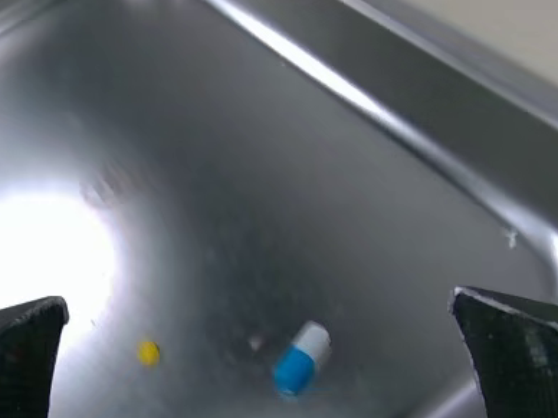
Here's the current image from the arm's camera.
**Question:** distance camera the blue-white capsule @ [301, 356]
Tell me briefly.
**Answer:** Along the camera's viewing axis, the blue-white capsule @ [301, 356] is 149 mm out.

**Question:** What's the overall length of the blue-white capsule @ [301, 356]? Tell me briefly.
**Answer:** In real life, the blue-white capsule @ [301, 356] is about 22 mm long.

